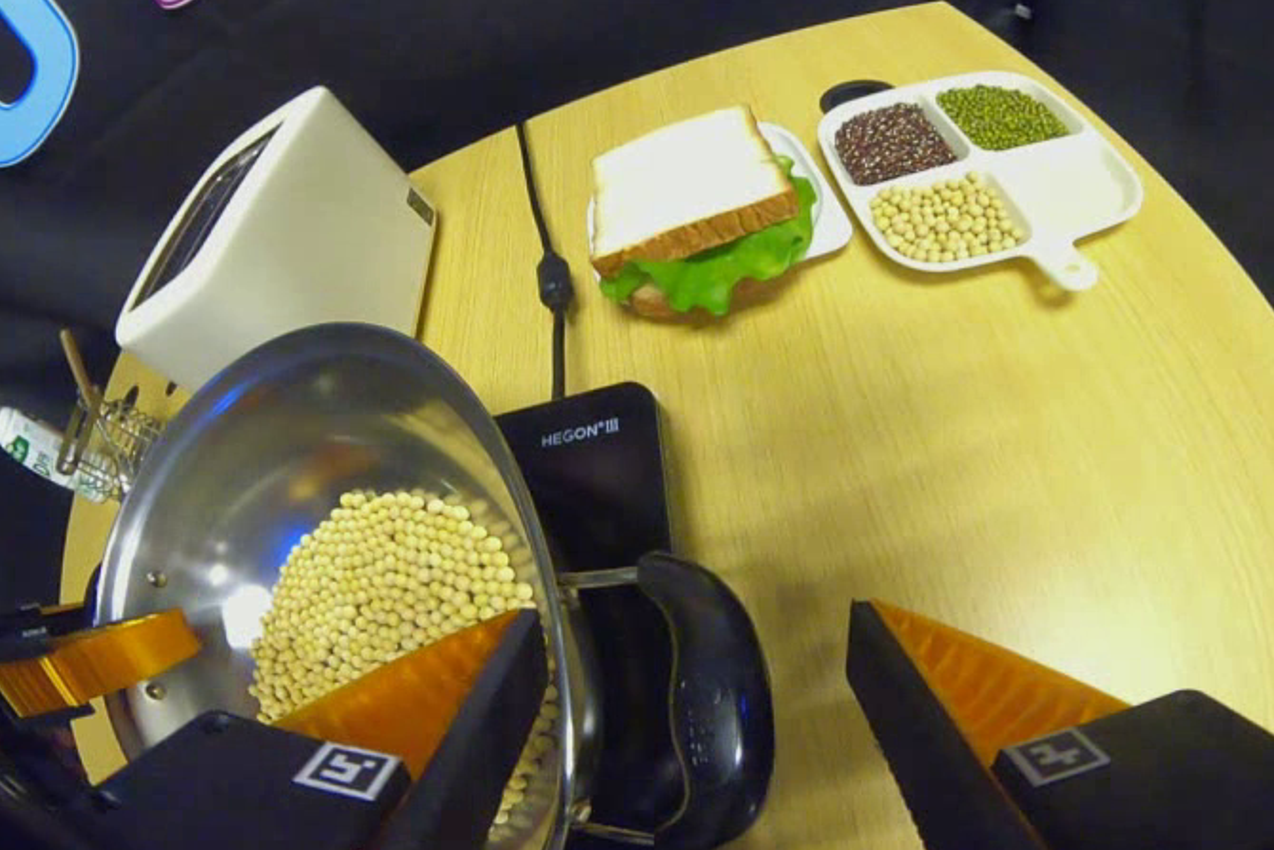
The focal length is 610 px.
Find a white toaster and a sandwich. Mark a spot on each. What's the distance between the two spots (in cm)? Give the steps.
White toaster: pixel (291, 250), depth ≈ 27.7 cm
Sandwich: pixel (706, 202), depth ≈ 28.5 cm
Difference across the image ≈ 22.4 cm
Depth difference = 28.5 − 27.7 = 0.8 cm
Total distance = √(difference across the image² + depth difference²) = √(22.4² + 0.8²) = 22.4 cm
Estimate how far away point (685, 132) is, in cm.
33.5
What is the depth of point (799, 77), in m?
0.422
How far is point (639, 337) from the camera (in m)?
0.316
